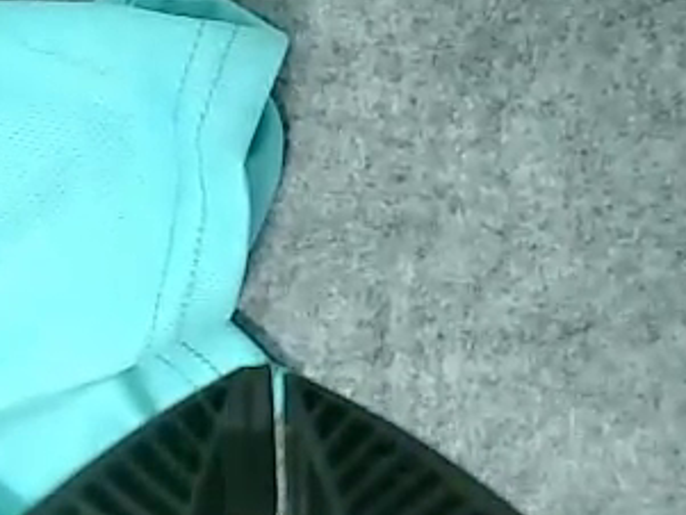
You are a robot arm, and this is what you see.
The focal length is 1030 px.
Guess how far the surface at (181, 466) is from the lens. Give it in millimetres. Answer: 111 mm
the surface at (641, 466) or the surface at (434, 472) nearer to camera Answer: The surface at (434, 472)
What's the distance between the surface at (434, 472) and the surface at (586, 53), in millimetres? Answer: 131 mm
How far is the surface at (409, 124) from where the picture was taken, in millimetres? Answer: 220 mm
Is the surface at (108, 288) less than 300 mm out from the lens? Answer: Yes
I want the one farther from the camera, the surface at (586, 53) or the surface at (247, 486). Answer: The surface at (586, 53)
